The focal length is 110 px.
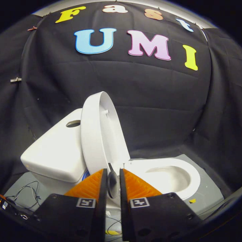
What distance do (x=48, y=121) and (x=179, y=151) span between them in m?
1.570

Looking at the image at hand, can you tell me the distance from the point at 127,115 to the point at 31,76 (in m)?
0.944

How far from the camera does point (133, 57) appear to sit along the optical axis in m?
0.671

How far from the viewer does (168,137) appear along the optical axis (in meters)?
1.077

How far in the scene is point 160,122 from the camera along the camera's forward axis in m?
0.960

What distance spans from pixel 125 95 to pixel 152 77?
0.276 metres

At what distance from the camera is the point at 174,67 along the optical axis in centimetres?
72.1

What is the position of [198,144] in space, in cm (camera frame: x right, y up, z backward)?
(94.7, -31.9, -103.9)

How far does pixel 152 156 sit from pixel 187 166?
742mm

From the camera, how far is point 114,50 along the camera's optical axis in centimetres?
63.0

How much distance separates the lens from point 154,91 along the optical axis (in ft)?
2.657

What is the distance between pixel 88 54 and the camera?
62.2 centimetres

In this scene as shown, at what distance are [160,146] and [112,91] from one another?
0.856m

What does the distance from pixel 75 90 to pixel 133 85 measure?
442mm

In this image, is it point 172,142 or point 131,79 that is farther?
point 172,142

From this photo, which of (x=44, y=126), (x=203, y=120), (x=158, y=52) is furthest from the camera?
(x=203, y=120)

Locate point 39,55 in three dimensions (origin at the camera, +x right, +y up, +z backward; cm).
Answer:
(-67.5, 64.4, -52.5)

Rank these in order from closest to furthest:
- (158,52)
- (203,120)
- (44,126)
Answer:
(158,52) < (44,126) < (203,120)

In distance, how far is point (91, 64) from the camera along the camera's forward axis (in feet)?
2.175

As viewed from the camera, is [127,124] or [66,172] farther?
[127,124]

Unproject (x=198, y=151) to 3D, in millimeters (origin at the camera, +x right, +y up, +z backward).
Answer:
(965, -419, -1034)

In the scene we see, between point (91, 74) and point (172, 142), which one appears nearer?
point (91, 74)

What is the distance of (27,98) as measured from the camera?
0.639 meters
